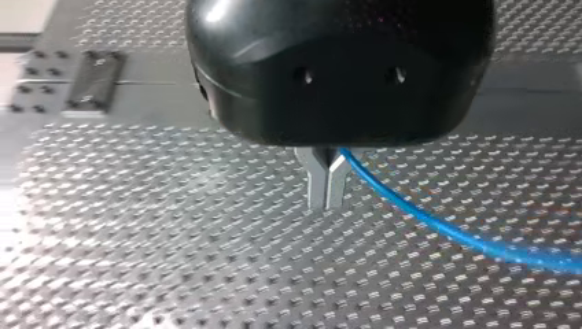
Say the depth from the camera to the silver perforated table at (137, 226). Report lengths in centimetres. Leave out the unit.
41.8
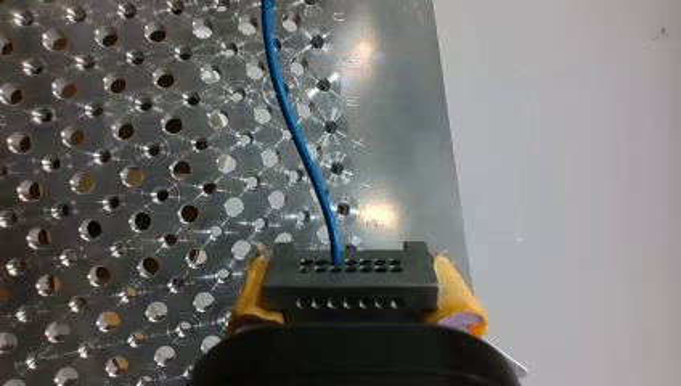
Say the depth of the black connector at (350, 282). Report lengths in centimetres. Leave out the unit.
10.8
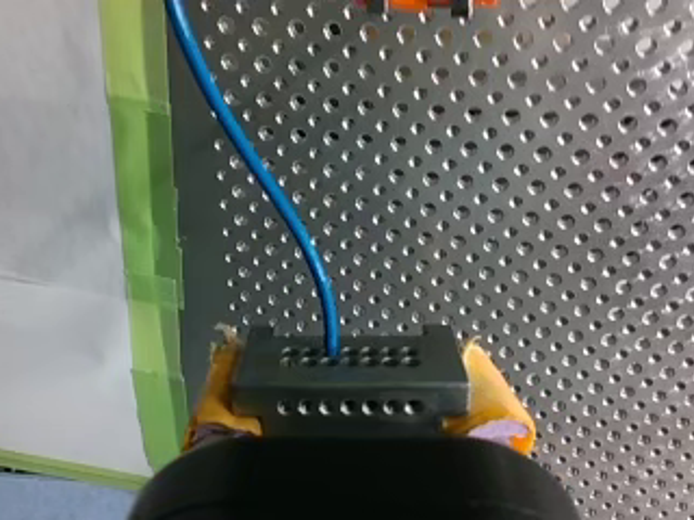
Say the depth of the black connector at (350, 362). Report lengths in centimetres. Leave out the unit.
12.6
